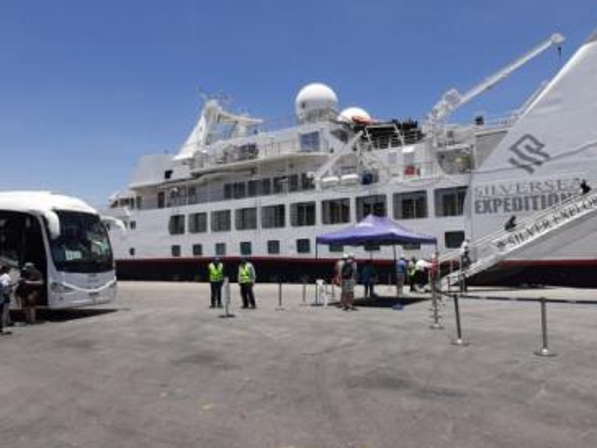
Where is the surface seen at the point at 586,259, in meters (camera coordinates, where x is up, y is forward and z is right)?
(-1.20, 19.71, 9.85)

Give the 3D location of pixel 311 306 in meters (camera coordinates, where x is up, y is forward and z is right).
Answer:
(-2.33, 16.50, 0.38)

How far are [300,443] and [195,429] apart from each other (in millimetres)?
1057

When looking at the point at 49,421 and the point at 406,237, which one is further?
the point at 406,237

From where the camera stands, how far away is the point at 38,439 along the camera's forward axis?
16.8 ft

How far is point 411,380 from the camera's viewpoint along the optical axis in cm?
698

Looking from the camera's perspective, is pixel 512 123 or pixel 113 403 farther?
pixel 512 123

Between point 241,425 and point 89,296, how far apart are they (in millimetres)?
10878

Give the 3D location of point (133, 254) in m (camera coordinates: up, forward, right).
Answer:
(-1.87, 36.30, -10.12)

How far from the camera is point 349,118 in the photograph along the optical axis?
3270 cm

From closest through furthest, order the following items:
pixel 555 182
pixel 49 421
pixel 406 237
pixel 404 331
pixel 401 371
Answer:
pixel 49 421 → pixel 401 371 → pixel 404 331 → pixel 406 237 → pixel 555 182

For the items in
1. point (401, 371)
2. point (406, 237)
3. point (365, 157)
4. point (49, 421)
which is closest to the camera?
point (49, 421)

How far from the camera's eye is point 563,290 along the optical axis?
63.0ft

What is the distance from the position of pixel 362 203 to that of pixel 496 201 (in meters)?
6.39

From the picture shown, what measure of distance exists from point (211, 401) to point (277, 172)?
2648cm

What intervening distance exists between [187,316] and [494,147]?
575 inches

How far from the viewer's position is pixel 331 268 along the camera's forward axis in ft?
88.2

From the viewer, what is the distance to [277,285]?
27.4 m

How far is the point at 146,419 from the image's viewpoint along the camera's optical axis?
5626mm

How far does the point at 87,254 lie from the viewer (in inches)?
602

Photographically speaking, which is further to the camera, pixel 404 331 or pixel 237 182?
pixel 237 182

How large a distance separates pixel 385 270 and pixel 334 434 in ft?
66.4

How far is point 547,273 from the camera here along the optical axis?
2035cm
